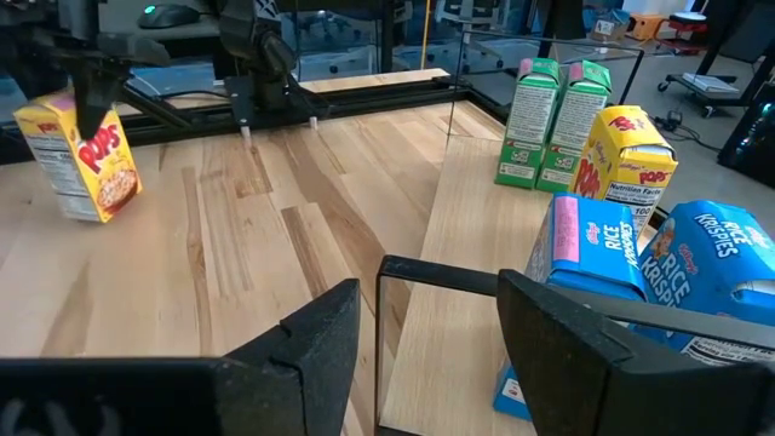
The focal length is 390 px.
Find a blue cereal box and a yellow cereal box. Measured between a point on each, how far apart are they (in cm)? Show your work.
Blue cereal box: pixel (709, 253), depth ≈ 18.7 cm
Yellow cereal box: pixel (90, 168), depth ≈ 40.6 cm
Offset in the image plane ≈ 47.4 cm
Depth offset = 40.6 - 18.7 = 21.9 cm
Distance = sqrt(offset in the image plane^2 + depth offset^2) = sqrt(47.4^2 + 21.9^2) = 52.2 cm
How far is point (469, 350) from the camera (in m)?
0.279
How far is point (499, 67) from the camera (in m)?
3.643
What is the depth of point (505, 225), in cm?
39.2
